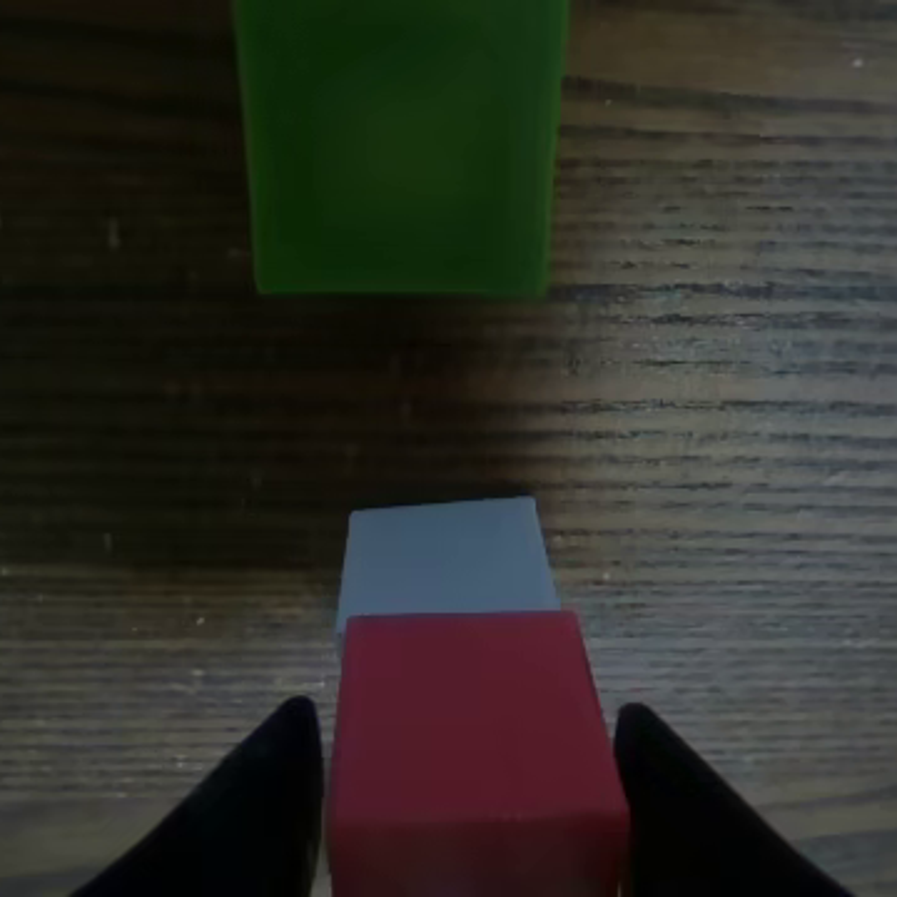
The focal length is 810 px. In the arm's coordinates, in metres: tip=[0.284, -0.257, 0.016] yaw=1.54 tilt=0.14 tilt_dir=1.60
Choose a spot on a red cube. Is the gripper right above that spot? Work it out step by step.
Red cube: pixel (477, 768)
Spot straight below the gripper: (451, 607)
Error right in the picture ≈ -0.001 m
Error up in the picture ≈ 0.017 m (measured parallel to the ground, though from here the point appears below the landing spot)
Picture right, in the arm's axes = (cos(yaw), sin(yaw)) = (cos(1.54), sin(1.54)) = (0.031, 1.000)
Picture up, in the arm's axes = (-sin(yaw), cos(yaw)) = (-1.000, 0.031)
Move = error right × picture right + error up × picture up = -0.001 × (0.031, 1.000) + 0.017 × (-1.000, 0.031) = (-0.017, 0.000) m
Target = tip + move = (0.284, -0.257) + (-0.017, 0.000) = (0.267, -0.257) m
Length of the move = √((-0.017)² + 0.000²) = 0.017 m
Lined up (within 0.02 m)? 0.017 < 0.02, so yes
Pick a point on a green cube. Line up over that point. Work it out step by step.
Green cube: pixel (397, 140)
Spot straight below the gripper: (451, 607)
Error right in the picture ≈ -0.005 m
Error up in the picture ≈ 0.068 m
Picture right, in the arm's axes = (cos(yaw), sin(yaw)) = (cos(1.54), sin(1.54)) = (0.031, 1.000)
Picture up, in the arm's axes = (-sin(yaw), cos(yaw)) = (-1.000, 0.031)
Move = error right × picture right + error up × picture up = -0.005 × (0.031, 1.000) + 0.068 × (-1.000, 0.031) = (-0.068, -0.003) m
Target = tip + move = (0.284, -0.257) + (-0.068, -0.003) = (0.216, -0.260) m
Length of the move = √((-0.068)² + (-0.003)²) = 0.068 m
Lined up before the move (within 0.02 m)? 0.068 ≥ 0.02, so no
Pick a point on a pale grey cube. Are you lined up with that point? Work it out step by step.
Pale grey cube: pixel (444, 561)
Spot straight below the gripper: (451, 607)
Error right in the picture ≈ -0.002 m
Error up in the picture ≈ 0.017 m
Picture right, in the arm's axes = (cos(yaw), sin(yaw)) = (cos(1.54), sin(1.54)) = (0.031, 1.000)
Picture up, in the arm's axes = (-sin(yaw), cos(yaw)) = (-1.000, 0.031)
Move = error right × picture right + error up × picture up = -0.002 × (0.031, 1.000) + 0.017 × (-1.000, 0.031) = (-0.017, -0.001) m
Target = tip + move = (0.284, -0.257) + (-0.017, -0.001) = (0.267, -0.258) m
Length of the move = √((-0.017)² + (-0.001)²) = 0.017 m
Lined up (within 0.02 m)? 0.017 < 0.02, so yes
